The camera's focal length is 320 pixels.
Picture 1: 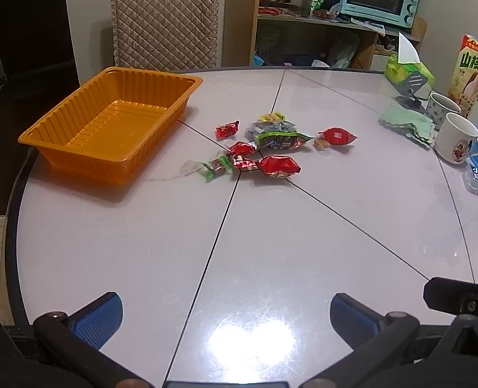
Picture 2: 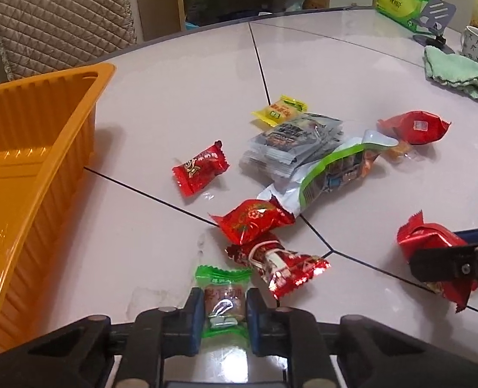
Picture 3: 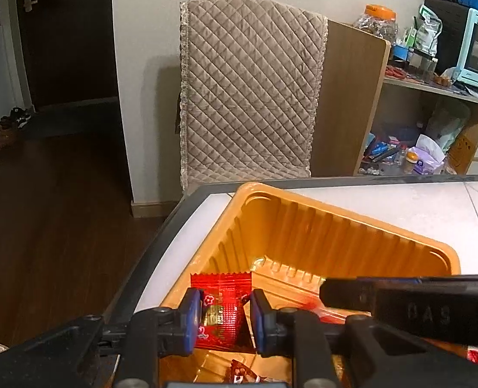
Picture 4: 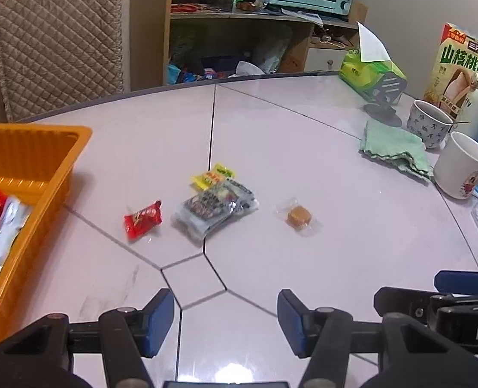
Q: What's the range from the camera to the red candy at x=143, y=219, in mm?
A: 296 mm
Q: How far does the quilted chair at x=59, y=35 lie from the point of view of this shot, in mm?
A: 814 mm
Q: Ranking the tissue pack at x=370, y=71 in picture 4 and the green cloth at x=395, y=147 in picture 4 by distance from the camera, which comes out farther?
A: the tissue pack
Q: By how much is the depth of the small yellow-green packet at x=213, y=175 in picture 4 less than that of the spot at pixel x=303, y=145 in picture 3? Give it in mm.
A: 684 mm
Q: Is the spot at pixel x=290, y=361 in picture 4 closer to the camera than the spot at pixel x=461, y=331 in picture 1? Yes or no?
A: no
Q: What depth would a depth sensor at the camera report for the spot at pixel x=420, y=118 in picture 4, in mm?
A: 513 mm
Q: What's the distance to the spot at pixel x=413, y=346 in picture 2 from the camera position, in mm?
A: 70 mm
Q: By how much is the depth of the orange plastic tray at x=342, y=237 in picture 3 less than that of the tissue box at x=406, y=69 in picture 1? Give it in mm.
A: 479 mm
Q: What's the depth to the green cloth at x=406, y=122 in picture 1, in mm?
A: 607 mm
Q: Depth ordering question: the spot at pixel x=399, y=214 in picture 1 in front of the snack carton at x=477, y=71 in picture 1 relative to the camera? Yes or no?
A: yes
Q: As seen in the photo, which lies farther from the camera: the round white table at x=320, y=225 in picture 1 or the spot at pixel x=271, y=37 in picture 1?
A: the spot at pixel x=271, y=37 in picture 1
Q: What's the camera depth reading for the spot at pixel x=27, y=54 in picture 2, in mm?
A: 737 mm
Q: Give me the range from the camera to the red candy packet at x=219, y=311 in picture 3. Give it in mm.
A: 142 mm
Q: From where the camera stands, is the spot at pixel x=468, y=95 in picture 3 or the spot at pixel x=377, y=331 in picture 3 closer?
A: the spot at pixel x=377, y=331 in picture 3
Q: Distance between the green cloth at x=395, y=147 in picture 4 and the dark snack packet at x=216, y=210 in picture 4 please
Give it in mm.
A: 327 mm
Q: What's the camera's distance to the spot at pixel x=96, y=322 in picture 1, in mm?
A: 101 mm
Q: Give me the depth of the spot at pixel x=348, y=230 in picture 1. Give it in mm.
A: 416 mm
